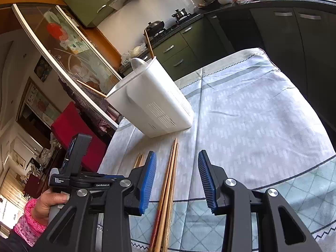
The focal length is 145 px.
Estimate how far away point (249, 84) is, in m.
0.284
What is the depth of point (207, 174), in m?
0.091
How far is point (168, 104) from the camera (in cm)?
27.3
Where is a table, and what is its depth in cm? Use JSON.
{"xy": [258, 118], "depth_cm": 22.1}
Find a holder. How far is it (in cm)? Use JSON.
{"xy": [152, 102], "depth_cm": 27.4}
